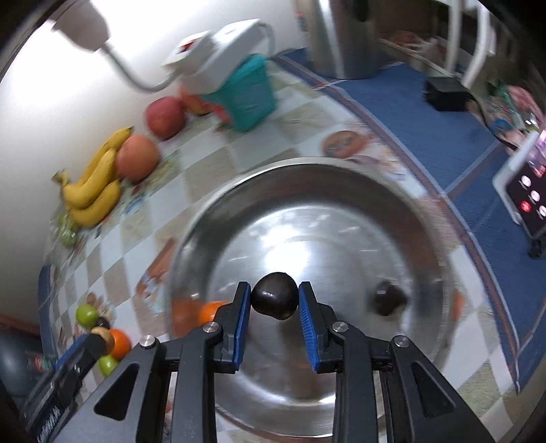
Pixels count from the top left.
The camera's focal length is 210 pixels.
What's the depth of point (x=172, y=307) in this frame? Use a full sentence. The photo places point (x=172, y=307) at a depth of 164 mm.
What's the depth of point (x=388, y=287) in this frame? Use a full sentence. The photo places point (x=388, y=287) at a depth of 132 mm.
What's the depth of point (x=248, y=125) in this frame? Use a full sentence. The photo places point (x=248, y=125) at a depth of 237 mm.
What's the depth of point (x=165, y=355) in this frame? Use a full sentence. The photo places point (x=165, y=355) at a depth of 65 mm.
